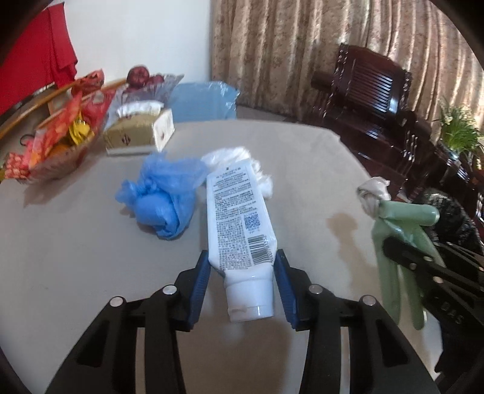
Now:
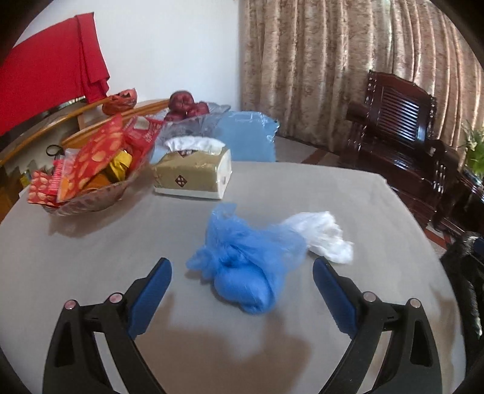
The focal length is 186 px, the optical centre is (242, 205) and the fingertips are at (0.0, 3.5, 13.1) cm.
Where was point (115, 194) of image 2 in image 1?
[73, 159]
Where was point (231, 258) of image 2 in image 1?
[146, 187]
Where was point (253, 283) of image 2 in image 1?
[159, 205]
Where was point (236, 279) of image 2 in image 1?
[145, 202]
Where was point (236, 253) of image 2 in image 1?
[150, 182]
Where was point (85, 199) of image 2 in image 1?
[50, 165]
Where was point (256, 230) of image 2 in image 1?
[169, 163]
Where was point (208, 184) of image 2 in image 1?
[147, 139]
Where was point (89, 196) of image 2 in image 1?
[52, 161]
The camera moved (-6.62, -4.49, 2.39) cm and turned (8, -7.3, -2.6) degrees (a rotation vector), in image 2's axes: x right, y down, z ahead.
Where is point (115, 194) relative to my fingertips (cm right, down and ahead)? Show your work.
In image 1: (73, 159)
Lens distortion: too large to triangulate
Depth by eye ≈ 24.2 cm
Right of the camera ≈ -20.1 cm
Down from the camera ≈ -1.8 cm
From the fingertips = (right, down, depth) − fingertips = (-20.1, -1.8, 24.2) − (0.0, 3.5, 13.1) = (-20.1, -5.3, 11.1) cm
Between the fingers? no
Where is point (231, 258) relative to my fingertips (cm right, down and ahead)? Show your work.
In image 1: (146, 187)
Lens distortion: too large to triangulate
Depth by eye ≈ 16.1 cm
Right of the camera = (x − centre x) × depth ÷ focal length = (231 − 242) × 16.1 ÷ 186 = -1.0 cm
Down from the camera = (y − centre y) × depth ÷ focal length = (258 − 205) × 16.1 ÷ 186 = 4.6 cm
From the fingertips = (right, down, depth) − fingertips = (-1.0, 4.6, 16.1) − (0.0, 3.5, 13.1) = (-1.0, 1.1, 3.0) cm
Between the fingers? no
